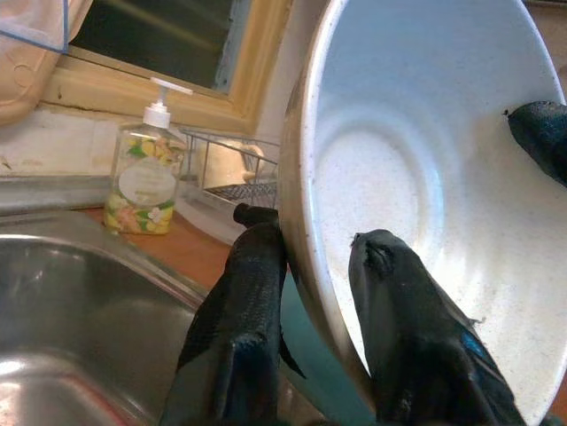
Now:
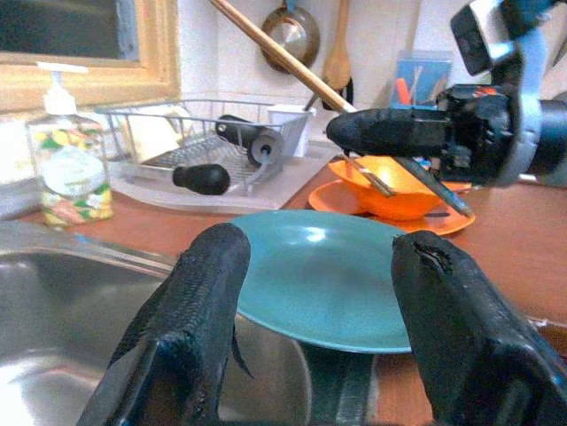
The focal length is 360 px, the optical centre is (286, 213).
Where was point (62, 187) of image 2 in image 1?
[132, 194]
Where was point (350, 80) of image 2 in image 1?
hidden
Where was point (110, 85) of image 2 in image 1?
[198, 110]
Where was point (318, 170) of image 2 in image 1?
hidden
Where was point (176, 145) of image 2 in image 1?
[242, 181]
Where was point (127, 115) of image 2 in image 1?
[207, 142]
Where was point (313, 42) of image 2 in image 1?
hidden
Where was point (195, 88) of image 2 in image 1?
[270, 131]
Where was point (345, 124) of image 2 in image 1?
moved
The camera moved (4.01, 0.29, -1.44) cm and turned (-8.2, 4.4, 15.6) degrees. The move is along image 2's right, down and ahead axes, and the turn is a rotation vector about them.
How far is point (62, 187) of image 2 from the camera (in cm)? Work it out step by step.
In image 1: (132, 194)
Lens distortion: small
Corrected for the turn = (132, 194) rotated by (8.2, -4.4, -15.6) degrees = (90, 189)
Parallax in x = 90 - 62 = 28 px
Pixels from centre = 90 - 286 = -196 px
Depth = (focal length × move right - pixels from centre × move ahead) / parallax = (360 × 4.01 - (-196) × (-1.44)) / 28 = (1443.6 - 282.24) / 28 = 1161.36 / 28 = 41.5 cm
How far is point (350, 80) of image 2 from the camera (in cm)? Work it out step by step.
In image 1: hidden, so can't triangulate
Depth by eye ≈ 79.5 cm
